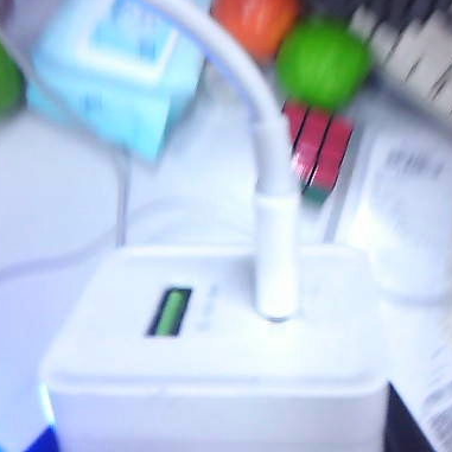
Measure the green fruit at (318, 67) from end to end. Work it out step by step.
True span ≈ 6.9 cm
Opposite edges: (296, 99), (346, 28)
Apparent span = √((346 − 296)² + (99 − 28)²) = 87 px
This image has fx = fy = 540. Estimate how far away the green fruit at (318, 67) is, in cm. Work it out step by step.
Depth = focal length × true span / apparent span = 540 × 6.9 / 87 = 42.8 cm
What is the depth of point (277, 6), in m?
0.438
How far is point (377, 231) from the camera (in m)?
0.447
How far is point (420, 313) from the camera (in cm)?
42.8
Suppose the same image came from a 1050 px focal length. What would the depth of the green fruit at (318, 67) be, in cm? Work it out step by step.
Depth = focal length × true span / apparent span = 1050 × 6.9 / 87 = 83.3 cm
